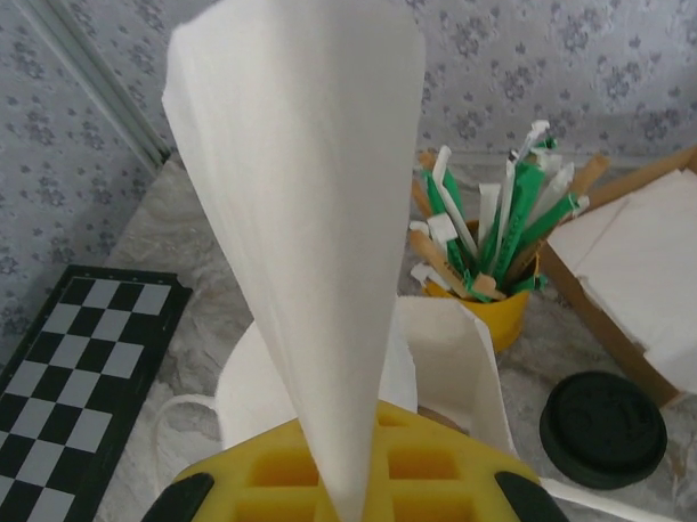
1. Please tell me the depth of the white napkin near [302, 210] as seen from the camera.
Close to 5.7 cm.
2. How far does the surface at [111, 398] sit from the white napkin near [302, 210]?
Estimated: 52.7 cm.
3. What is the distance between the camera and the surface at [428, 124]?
Around 62.9 cm.
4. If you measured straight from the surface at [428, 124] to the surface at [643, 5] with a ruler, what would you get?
About 27.0 cm, straight-line.
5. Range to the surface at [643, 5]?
The depth is 44.3 cm.
